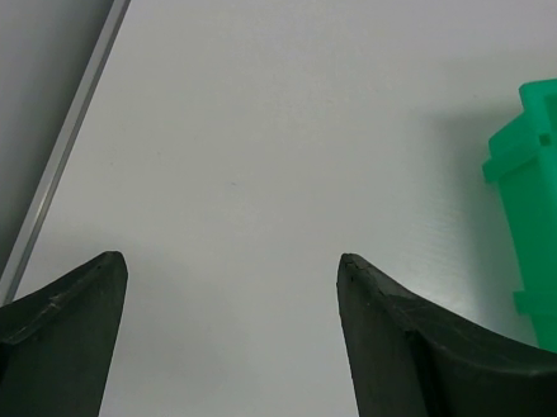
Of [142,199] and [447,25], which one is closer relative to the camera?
[142,199]

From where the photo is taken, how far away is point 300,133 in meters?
0.368

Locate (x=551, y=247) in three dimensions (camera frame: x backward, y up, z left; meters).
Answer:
(-0.286, -0.022, -0.153)

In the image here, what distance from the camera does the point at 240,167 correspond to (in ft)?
1.192

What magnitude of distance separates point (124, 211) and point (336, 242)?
0.155 metres

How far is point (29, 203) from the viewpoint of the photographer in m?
0.448

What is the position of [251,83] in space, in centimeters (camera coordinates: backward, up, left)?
(-37.8, 9.6, 2.1)

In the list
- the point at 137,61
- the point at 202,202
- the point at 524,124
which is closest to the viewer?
the point at 524,124

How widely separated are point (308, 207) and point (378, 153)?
64mm

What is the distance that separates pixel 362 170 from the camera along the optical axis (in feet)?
1.184

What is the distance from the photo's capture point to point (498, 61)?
376mm

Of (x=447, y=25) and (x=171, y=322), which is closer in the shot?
(x=171, y=322)

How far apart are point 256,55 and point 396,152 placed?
0.130m

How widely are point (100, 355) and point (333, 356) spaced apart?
23.2 centimetres

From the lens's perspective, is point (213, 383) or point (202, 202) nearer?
point (213, 383)

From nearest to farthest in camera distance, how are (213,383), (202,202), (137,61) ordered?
1. (213,383)
2. (202,202)
3. (137,61)

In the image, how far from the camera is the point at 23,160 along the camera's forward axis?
1.429 feet

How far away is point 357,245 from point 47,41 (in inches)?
12.82

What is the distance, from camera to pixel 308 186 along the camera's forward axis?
0.359 metres

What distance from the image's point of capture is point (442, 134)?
365 millimetres

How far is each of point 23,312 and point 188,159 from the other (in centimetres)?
27.8

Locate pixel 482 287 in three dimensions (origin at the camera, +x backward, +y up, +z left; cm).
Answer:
(-34.1, -5.3, -13.7)

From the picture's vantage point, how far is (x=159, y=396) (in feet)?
1.079
